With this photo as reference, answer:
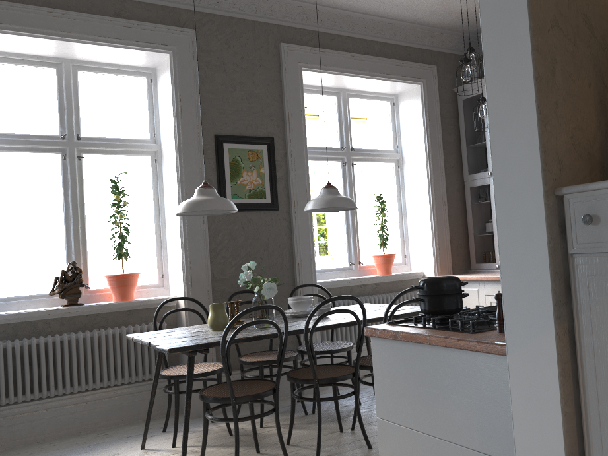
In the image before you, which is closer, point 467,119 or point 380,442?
point 380,442

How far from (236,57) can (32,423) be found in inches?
123

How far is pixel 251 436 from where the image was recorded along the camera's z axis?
12.6 ft

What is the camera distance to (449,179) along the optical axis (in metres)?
5.89

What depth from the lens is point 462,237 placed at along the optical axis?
19.4ft

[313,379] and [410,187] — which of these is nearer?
[313,379]

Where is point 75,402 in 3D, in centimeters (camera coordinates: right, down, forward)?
(-161, 123, 423)

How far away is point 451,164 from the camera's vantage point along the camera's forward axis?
592cm

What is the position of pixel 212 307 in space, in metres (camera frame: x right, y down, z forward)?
(-0.57, 0.49, 3.68)

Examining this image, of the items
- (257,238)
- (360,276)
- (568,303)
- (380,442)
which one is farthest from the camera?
(360,276)

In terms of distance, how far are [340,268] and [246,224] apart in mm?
1272

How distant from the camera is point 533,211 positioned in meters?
1.55

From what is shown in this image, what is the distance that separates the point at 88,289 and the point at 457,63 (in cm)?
421

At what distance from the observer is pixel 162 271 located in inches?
189

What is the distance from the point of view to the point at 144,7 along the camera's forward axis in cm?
450

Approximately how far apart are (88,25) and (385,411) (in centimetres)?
347

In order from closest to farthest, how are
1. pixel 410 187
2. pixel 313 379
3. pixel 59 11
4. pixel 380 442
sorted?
1. pixel 380 442
2. pixel 313 379
3. pixel 59 11
4. pixel 410 187

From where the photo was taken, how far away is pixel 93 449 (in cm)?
385

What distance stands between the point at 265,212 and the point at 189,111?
3.28 ft

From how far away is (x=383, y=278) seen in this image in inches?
220

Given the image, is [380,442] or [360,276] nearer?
[380,442]

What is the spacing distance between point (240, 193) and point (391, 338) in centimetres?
280

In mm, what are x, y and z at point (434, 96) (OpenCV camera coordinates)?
(1317, -1331, 5828)
